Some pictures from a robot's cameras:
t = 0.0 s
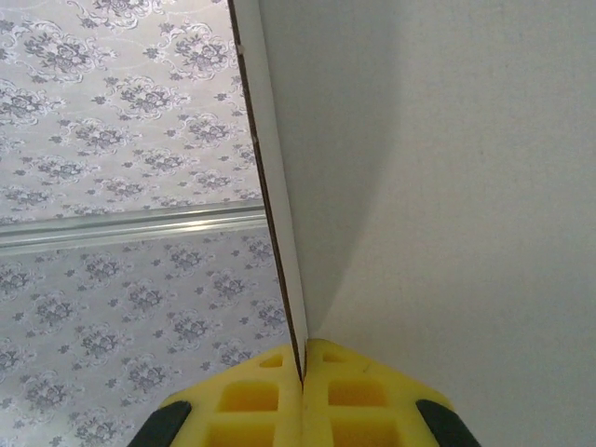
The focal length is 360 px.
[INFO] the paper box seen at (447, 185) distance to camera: 9.8 centimeters
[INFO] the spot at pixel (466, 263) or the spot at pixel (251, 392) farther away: The spot at pixel (466, 263)
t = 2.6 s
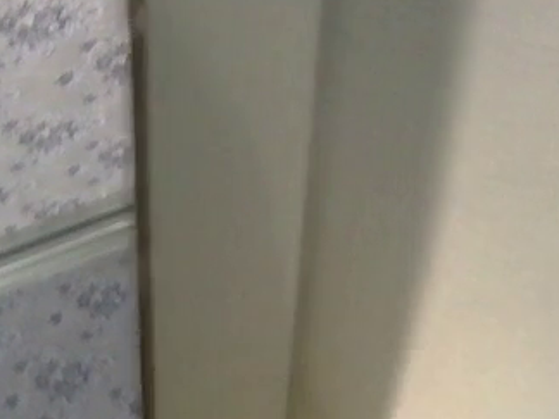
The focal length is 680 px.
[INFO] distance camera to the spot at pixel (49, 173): 58.0 centimeters
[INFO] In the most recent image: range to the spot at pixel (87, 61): 50.0 centimeters
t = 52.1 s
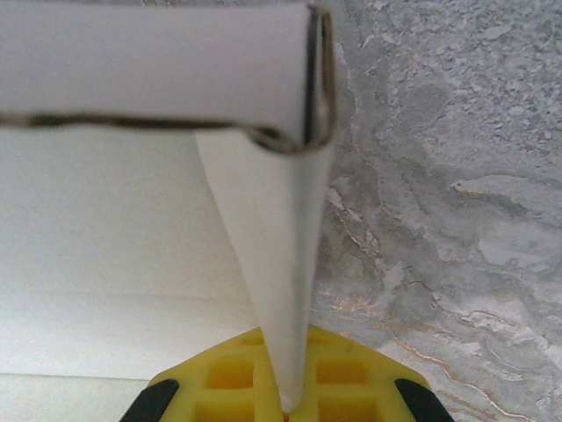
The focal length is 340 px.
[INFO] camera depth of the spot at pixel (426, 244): 10.4 centimeters
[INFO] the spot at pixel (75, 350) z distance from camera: 13.0 centimeters
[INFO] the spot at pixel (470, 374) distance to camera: 11.5 centimeters
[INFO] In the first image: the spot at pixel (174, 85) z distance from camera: 39.3 centimeters
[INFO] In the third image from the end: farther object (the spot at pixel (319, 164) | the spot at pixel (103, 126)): The spot at pixel (103, 126)
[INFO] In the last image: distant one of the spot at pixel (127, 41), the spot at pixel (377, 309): The spot at pixel (377, 309)
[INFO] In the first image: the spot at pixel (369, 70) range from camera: 8.5 centimeters
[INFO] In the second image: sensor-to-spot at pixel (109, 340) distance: 62.0 centimeters
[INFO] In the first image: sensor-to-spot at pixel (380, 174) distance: 9.3 centimeters
